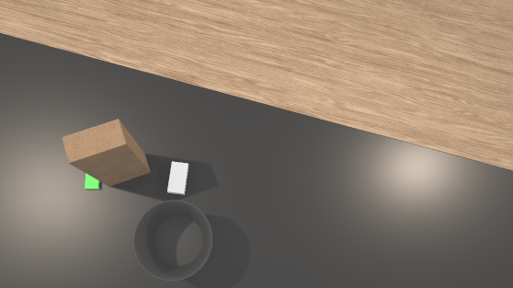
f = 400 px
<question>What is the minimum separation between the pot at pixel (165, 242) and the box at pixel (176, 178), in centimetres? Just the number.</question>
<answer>4.1</answer>
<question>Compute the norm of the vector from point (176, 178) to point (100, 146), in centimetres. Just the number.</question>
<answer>25.7</answer>
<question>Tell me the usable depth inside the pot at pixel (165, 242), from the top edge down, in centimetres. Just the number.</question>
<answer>12.3</answer>
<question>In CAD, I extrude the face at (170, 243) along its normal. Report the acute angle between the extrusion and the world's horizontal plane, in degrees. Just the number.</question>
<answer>90</answer>
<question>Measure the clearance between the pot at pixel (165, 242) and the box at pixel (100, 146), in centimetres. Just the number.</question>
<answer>9.2</answer>
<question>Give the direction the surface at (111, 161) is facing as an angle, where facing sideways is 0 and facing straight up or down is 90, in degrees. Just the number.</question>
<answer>0</answer>
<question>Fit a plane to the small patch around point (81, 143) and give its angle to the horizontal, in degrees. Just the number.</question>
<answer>0</answer>
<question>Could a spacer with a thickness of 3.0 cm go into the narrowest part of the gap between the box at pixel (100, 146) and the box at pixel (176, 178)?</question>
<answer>yes</answer>
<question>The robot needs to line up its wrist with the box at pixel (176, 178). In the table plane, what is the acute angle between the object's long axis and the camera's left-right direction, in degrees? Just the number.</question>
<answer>84</answer>
